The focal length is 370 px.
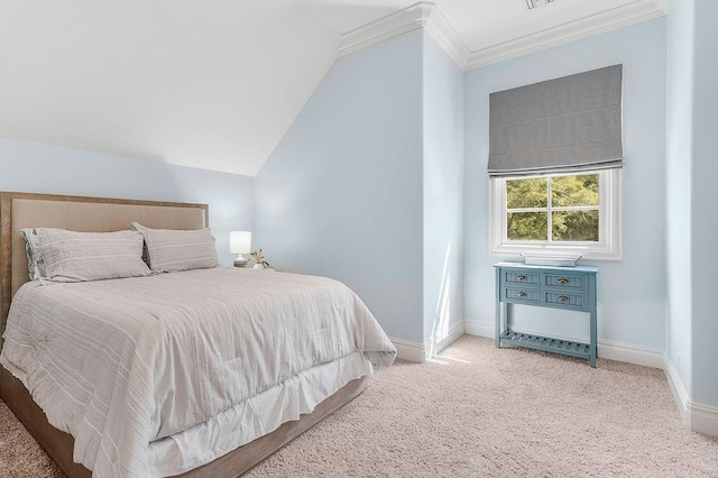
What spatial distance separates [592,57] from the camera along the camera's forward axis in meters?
2.97

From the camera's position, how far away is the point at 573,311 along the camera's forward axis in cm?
304

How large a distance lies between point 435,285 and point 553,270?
3.01 ft

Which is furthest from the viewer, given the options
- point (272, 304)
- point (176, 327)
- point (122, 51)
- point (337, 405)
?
point (122, 51)

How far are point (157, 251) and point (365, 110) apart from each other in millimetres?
2016

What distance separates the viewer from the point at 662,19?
2.71m

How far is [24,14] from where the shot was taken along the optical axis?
80.1 inches

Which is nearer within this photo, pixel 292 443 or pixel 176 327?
pixel 176 327

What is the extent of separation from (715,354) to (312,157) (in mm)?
3132

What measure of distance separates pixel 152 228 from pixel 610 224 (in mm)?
3788

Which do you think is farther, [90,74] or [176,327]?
[90,74]

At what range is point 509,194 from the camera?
3.45 m

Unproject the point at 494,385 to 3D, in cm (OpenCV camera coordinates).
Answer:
(90, 97, 243)

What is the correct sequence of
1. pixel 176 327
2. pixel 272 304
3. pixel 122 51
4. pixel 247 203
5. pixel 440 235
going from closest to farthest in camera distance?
1. pixel 176 327
2. pixel 272 304
3. pixel 122 51
4. pixel 440 235
5. pixel 247 203

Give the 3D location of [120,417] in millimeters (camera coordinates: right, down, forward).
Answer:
(-757, 569, 1161)

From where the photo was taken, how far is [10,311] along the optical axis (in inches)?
84.0

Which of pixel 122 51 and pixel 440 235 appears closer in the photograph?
pixel 122 51

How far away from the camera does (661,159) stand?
8.92 feet

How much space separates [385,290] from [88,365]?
6.86ft

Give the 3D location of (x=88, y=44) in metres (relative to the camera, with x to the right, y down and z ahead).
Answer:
(-1.72, -1.24, 2.32)

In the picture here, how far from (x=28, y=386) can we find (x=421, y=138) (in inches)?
108

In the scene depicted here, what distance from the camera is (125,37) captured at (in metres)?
2.40

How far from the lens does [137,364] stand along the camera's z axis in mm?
1206
